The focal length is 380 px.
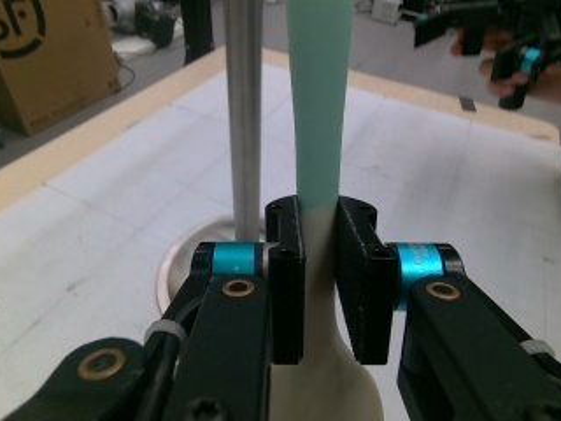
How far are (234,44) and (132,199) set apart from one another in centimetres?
24.3

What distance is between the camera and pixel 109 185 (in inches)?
15.69

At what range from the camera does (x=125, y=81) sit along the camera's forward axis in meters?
1.977

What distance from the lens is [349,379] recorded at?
0.108 metres

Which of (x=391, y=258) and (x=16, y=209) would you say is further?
(x=16, y=209)

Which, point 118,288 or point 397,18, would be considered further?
point 397,18

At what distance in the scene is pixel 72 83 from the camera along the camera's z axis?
1646 millimetres

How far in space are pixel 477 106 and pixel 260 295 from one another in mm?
665

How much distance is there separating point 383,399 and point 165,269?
0.193 meters

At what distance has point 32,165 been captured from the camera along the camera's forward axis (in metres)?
0.436

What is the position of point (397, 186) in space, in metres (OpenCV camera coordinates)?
(0.130, -0.026, 0.424)

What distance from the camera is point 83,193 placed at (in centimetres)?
38.6

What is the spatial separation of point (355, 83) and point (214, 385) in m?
0.648

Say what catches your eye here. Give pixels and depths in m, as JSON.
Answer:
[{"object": "blade", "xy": [328, 386], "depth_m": 0.104}, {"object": "handle", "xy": [318, 97], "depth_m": 0.085}]

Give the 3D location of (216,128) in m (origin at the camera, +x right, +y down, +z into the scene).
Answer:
(-0.082, -0.105, 0.490)

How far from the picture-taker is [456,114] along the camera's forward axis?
587mm

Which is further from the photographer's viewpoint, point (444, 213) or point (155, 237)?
point (444, 213)

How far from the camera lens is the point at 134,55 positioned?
7.200ft
